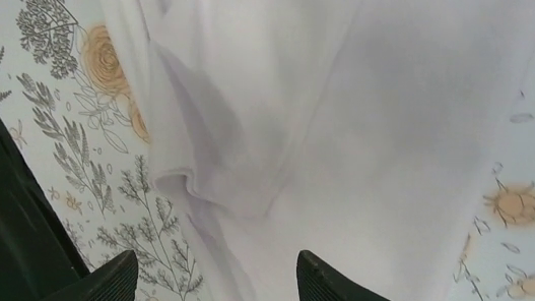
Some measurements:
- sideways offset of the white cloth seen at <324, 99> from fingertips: 5.4 centimetres to the right
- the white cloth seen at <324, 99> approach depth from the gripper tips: 8.9 centimetres
